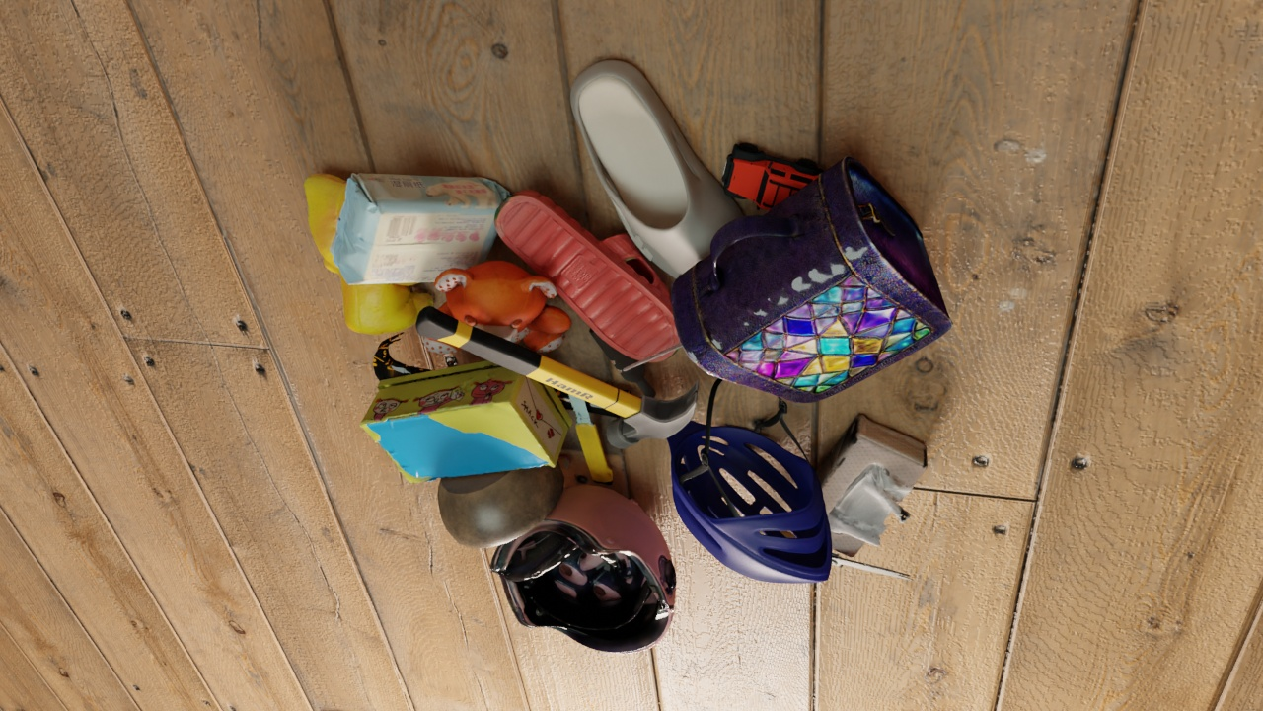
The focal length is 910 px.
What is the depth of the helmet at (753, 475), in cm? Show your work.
Opposite edges: (672, 436), (827, 579)
Actual span ≈ 23.5 cm
Span in pixels = √((827 - 672)² + (579 - 436)²) = 211 px
Depth = focal length × actual span / span in pixels = 910 × 23.5 / 211 = 101.4 cm
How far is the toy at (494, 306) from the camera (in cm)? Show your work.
Opposite edges: (438, 274), (571, 327)
Actual span ≈ 15.6 cm
Span in pixels = √((571 - 438)² + (327 - 274)²) = 143 px
Depth = focal length × actual span / span in pixels = 910 × 15.6 / 143 = 99.3 cm
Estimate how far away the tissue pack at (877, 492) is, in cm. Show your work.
Opposite edges: (892, 428), (836, 552)
Actual span ≈ 15.9 cm
Span in pixels = √((892 - 836)² + (552 - 428)²) = 136 px
Depth = focal length × actual span / span in pixels = 910 × 15.9 / 136 = 106.4 cm
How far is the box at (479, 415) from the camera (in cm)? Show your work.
Opposite edges: (366, 434), (566, 410)
Actual span ≈ 24.0 cm
Span in pixels = √((566 - 366)² + (434 - 410)²) = 201 px
Depth = focal length × actual span / span in pixels = 910 × 24.0 / 201 = 108.7 cm
